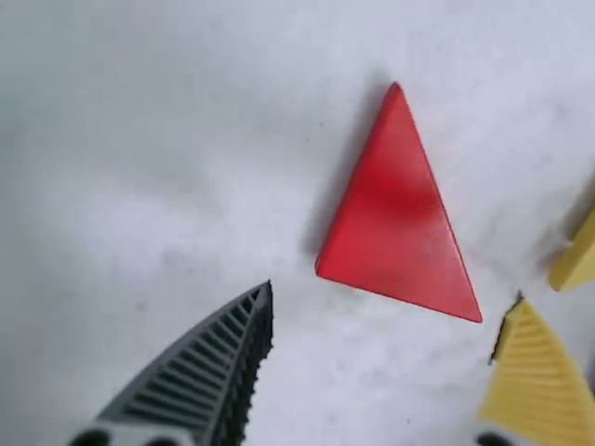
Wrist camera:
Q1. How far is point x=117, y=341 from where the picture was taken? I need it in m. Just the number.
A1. 0.176

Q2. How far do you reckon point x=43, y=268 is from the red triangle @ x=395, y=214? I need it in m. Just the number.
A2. 0.131

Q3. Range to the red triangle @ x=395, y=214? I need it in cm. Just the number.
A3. 13.4

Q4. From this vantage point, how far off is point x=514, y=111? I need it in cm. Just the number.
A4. 12.8

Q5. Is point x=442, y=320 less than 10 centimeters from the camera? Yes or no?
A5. no

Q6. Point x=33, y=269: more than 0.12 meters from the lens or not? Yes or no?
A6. yes

